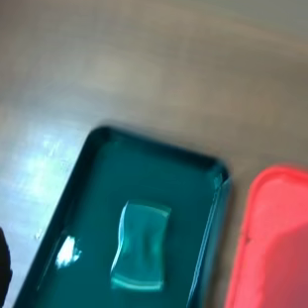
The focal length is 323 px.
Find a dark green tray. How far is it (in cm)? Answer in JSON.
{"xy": [92, 189], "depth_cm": 41.3}
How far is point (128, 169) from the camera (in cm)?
42.6
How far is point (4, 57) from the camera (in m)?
0.493
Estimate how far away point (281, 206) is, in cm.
41.7
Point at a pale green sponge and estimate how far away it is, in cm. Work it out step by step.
Location: (141, 245)
Opposite edges: (118, 244), (164, 248)
Size in pixels = √((164 − 118)² + (248 − 244)²) = 46 px
Actual size ≈ 5.4 cm
Depth = focal length × actual size / size in pixels = 323 × 5.4 / 46 = 37.9 cm
